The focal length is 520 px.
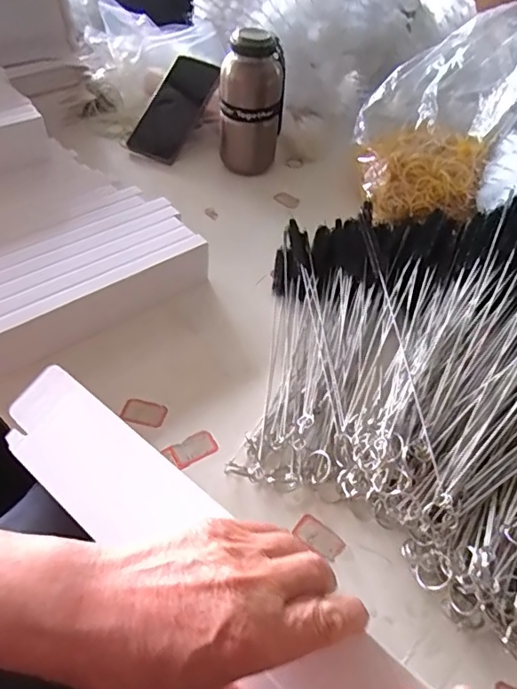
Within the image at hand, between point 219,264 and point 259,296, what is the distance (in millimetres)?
70

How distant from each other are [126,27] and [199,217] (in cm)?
37.9

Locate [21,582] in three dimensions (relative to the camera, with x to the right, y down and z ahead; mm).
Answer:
(-109, 110, 239)

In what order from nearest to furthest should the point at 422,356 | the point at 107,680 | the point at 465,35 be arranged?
1. the point at 107,680
2. the point at 422,356
3. the point at 465,35

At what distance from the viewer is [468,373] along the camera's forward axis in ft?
1.358

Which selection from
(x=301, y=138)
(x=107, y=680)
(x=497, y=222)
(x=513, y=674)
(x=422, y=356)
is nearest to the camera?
(x=107, y=680)

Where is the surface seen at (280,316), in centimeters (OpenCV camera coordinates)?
(2.2, -2.8, 52.2)

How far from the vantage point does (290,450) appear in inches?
16.51

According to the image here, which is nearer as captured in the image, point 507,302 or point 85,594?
point 85,594

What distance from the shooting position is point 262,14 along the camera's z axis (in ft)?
2.287

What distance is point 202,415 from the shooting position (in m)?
0.449

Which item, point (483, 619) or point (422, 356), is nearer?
point (483, 619)

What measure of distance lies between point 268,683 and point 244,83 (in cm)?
59.4

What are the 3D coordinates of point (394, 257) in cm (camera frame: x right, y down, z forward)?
(13.8, -8.8, 52.2)

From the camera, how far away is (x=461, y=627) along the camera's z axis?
344 millimetres

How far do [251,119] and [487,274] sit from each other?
34.5 centimetres

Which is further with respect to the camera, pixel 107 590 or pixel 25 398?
pixel 25 398

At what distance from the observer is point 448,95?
650mm

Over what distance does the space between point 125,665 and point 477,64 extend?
2.248 feet

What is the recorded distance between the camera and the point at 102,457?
1.190 feet

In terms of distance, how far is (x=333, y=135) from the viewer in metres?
0.742

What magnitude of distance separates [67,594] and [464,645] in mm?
258

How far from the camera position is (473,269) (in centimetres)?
46.7
